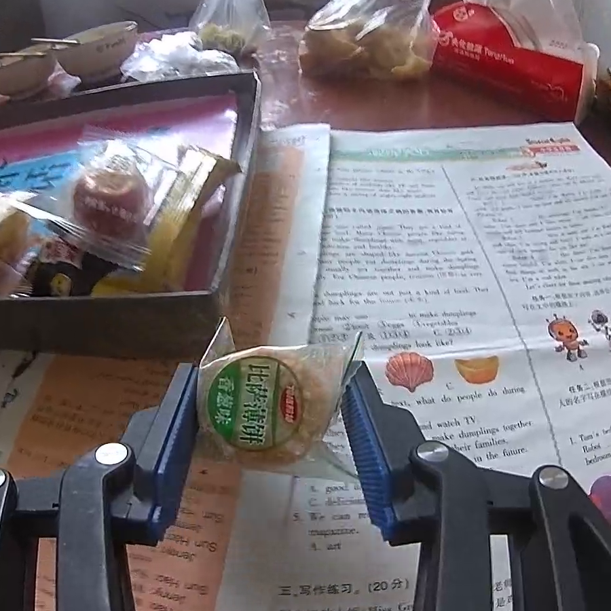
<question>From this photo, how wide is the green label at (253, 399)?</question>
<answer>About 0.025 meters.</answer>
